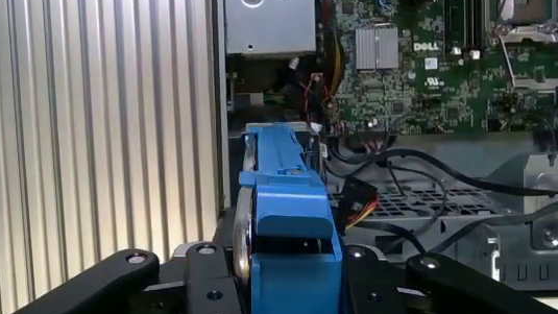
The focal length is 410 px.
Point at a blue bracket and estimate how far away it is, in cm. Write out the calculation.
Location: (295, 287)
Edge pixels: (255, 231), (334, 225)
Size in the image = sqrt((334 - 255)^2 + (231 - 225)^2) = 79 px
Actual size ≈ 2.0 cm
Depth = focal length * actual size / size in the image = 410 * 2.0 / 79 = 10.4 cm
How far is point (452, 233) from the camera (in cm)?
35.7
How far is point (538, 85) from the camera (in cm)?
40.7
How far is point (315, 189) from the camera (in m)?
0.115
